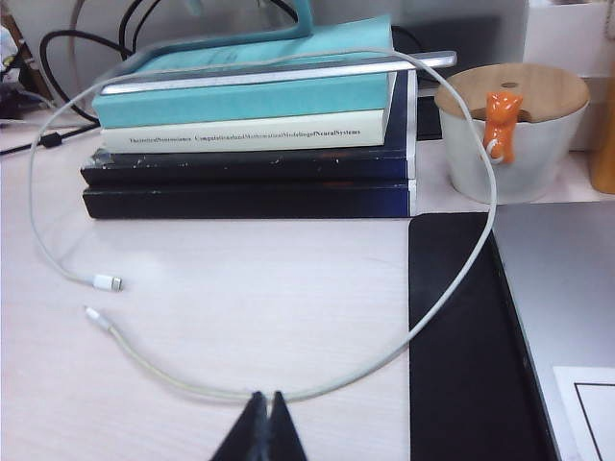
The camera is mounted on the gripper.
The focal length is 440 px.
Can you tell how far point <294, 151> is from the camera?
14 in
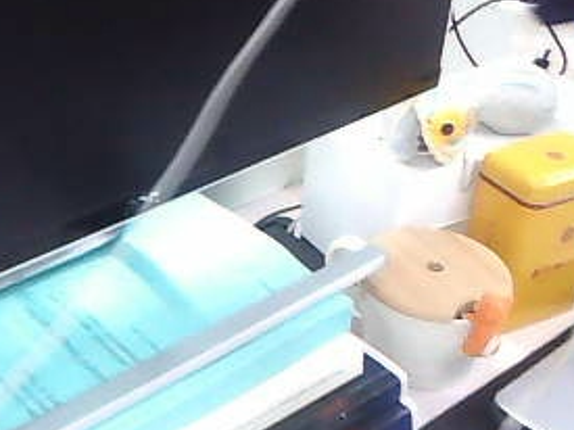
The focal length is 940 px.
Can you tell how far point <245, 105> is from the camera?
21 in
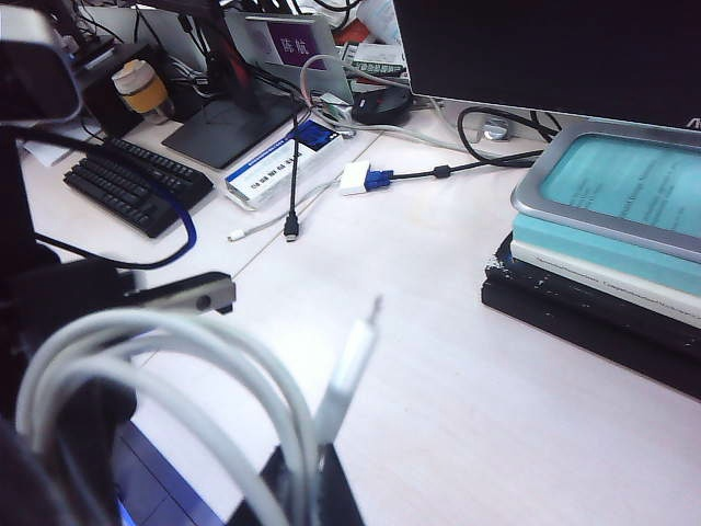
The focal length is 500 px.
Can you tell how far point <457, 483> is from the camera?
17 in
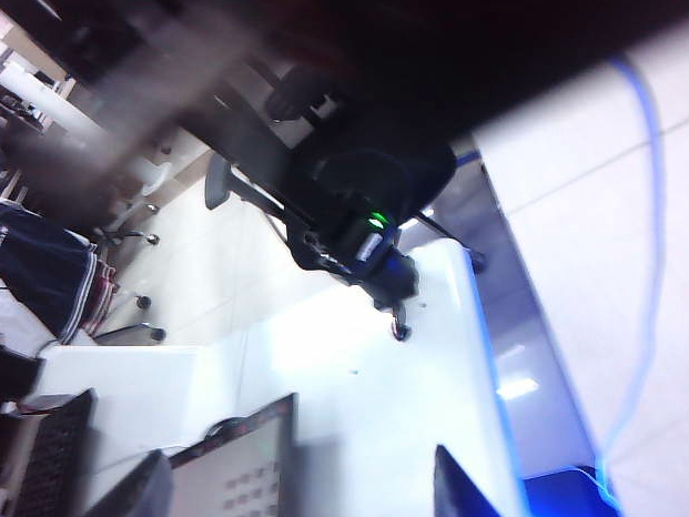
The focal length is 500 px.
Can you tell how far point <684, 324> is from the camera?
15 in
